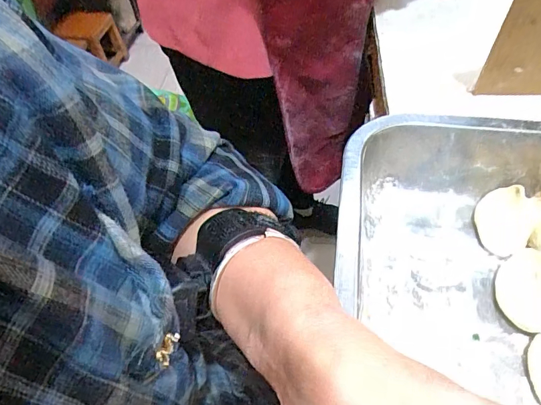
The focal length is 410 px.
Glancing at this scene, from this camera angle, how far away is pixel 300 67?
2.080 feet

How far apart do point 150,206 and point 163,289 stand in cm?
8.2

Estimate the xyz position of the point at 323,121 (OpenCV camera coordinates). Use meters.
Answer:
(0.092, -0.142, 0.718)

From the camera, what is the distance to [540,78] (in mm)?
417

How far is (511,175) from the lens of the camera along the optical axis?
12.91 inches

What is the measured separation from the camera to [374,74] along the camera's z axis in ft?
2.14

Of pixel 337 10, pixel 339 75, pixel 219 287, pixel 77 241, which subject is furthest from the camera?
pixel 339 75

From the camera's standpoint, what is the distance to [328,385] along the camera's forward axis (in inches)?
5.56

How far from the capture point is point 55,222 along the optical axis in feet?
0.55

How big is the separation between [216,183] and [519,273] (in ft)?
0.73

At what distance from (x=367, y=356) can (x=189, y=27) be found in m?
0.57

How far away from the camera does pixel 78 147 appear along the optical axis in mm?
173

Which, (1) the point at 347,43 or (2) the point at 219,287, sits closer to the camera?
(2) the point at 219,287

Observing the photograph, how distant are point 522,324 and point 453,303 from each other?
43 millimetres

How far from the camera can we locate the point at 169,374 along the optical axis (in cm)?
19.5

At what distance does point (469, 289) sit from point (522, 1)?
247mm

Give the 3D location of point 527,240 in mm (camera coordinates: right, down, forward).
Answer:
(192, 28, 305)

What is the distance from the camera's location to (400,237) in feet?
1.07

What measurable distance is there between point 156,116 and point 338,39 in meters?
0.41

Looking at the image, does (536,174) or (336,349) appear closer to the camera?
(336,349)

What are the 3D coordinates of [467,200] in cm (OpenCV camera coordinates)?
(16.4, -0.2, 33.9)

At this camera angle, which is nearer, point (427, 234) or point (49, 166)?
point (49, 166)

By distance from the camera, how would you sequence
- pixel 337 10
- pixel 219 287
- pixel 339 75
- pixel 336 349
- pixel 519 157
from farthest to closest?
pixel 339 75 > pixel 337 10 > pixel 519 157 > pixel 219 287 > pixel 336 349
